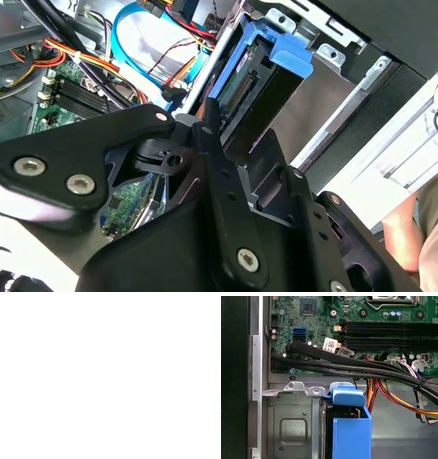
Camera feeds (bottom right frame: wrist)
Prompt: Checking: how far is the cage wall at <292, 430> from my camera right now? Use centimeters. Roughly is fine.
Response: Somewhere near 33 cm.

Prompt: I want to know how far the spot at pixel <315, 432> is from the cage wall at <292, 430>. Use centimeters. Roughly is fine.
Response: It comes to 16 cm.

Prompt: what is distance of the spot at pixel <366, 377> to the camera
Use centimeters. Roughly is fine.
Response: Maybe 26 cm.

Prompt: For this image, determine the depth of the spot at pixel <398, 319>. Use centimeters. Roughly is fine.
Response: Somewhere near 33 cm.

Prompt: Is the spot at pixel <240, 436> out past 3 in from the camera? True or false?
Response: true

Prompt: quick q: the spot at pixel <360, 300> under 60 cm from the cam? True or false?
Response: true

